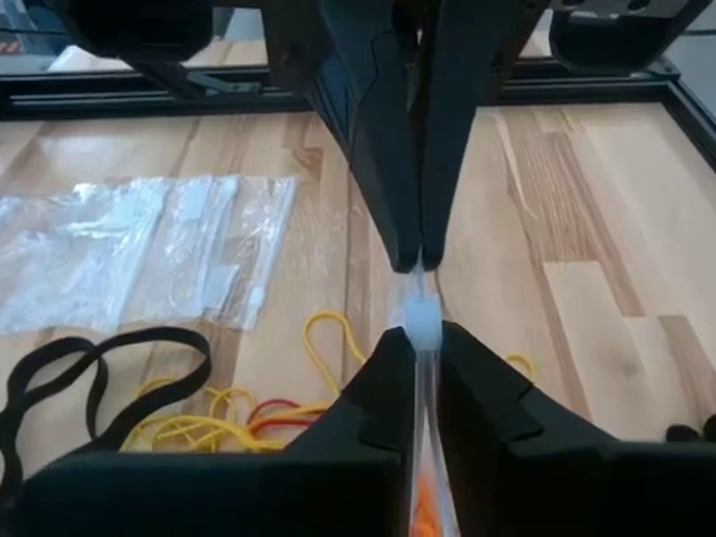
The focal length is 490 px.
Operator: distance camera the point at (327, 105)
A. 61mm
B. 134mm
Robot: B
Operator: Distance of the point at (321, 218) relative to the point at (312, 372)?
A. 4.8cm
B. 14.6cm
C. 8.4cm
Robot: B
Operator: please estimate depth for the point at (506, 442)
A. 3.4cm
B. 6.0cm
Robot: B
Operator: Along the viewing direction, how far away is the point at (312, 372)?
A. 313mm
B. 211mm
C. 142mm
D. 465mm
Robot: A
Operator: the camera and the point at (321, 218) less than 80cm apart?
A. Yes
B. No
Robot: A
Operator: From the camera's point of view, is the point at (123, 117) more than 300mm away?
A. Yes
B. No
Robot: A
